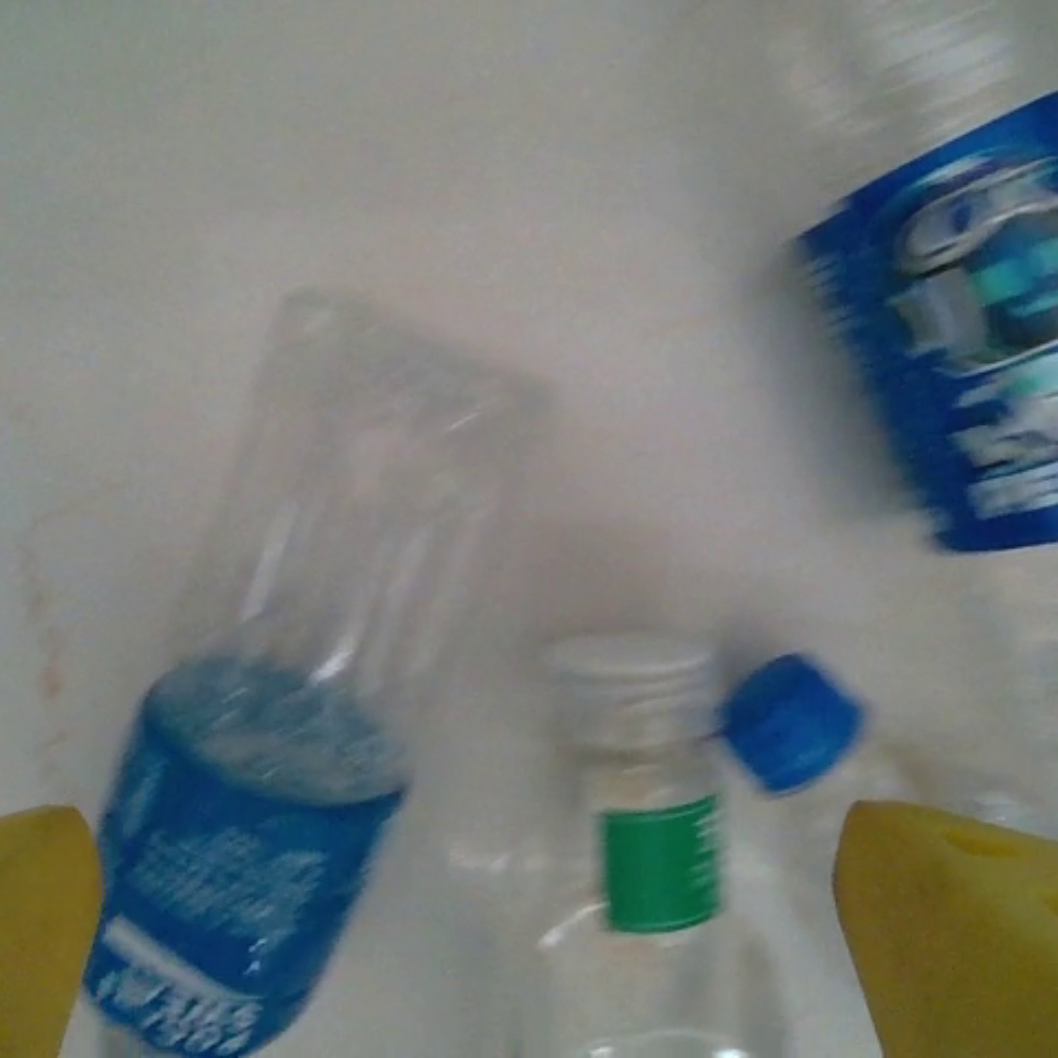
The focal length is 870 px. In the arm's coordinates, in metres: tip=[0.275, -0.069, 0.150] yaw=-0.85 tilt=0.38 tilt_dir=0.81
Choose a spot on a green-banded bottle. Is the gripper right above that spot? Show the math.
Green-banded bottle: at (638, 818)
Where the gripper would land: (482, 622)
Gap right in the image ~ 0.033 m
Gap up in the image ~ -0.035 m
Image right, in the arm's axes = (cos(yaw), sin(yaw)) = (cos(-0.85), sin(-0.85)) = (0.660, -0.751)
Image up, in the arm's axes = (-sin(yaw), cos(yaw)) = (0.751, 0.660)
Move = gap right * image right + gap up * image up = 0.033 * (0.660, -0.751) + (-0.035) * (0.751, 0.660) = (-0.005, -0.048) m
Goal = tip + move = (0.275, -0.069) + (-0.005, -0.048) = (0.270, -0.117) m
Length of the move = sqrt((-0.005)**2 + (-0.048)**2) = 0.048 m
Lined up (within 0.02 m)? 0.048 >= 0.02, so no
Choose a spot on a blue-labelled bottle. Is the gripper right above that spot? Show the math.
Blue-labelled bottle: at (254, 884)
Where the gripper would land: (482, 622)
Gap right in the image ~ -0.047 m
Gap up in the image ~ -0.043 m
Image right, in the arm's axes = (cos(yaw), sin(yaw)) = (cos(-0.85), sin(-0.85)) = (0.660, -0.751)
Image up, in the arm's axes = (-sin(yaw), cos(yaw)) = (0.751, 0.660)
Move = gap right * image right + gap up * image up = -0.047 * (0.660, -0.751) + (-0.043) * (0.751, 0.660) = (-0.063, 0.007) m
Goal = tip + move = (0.275, -0.069) + (-0.063, 0.007) = (0.212, -0.062) m
Length of the move = sqrt((-0.063)**2 + 0.007**2) = 0.063 m
Lined up (within 0.02 m)? 0.063 >= 0.02, so no
